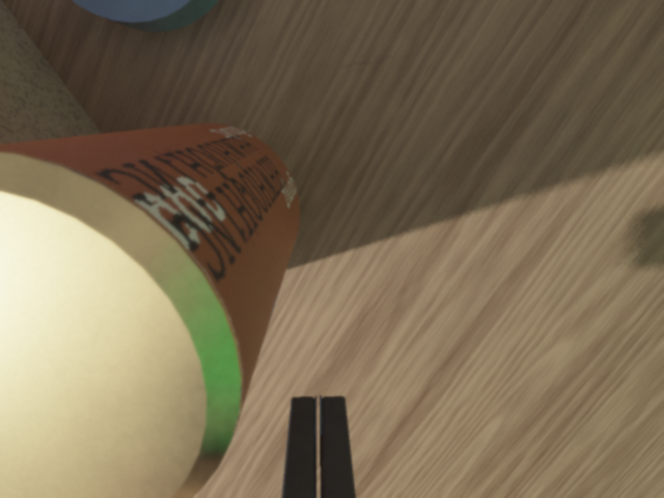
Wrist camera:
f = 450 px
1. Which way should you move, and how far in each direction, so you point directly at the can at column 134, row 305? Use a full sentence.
To line the gripper up with the can at column 134, row 305, it should move 24 mm to the left and 65 mm up.
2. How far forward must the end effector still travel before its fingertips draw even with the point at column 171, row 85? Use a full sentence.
The forward offset of the point at column 171, row 85 from the gripper's fingertips along the approach axis is 59 mm.
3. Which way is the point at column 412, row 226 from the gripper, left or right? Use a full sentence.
In this image, the point at column 412, row 226 sits on the gripper's right.
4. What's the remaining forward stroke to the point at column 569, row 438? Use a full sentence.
To be level with the point at column 569, row 438, the gripper must still advance 59 mm.
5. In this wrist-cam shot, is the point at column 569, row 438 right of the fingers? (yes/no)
Yes.
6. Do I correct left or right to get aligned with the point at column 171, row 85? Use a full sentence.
Measured against the claw, the point at column 171, row 85 lies left.
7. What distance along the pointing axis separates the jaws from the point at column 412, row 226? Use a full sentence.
The remaining forward travel before the fingers are even with the point at column 412, row 226 is 58 mm.
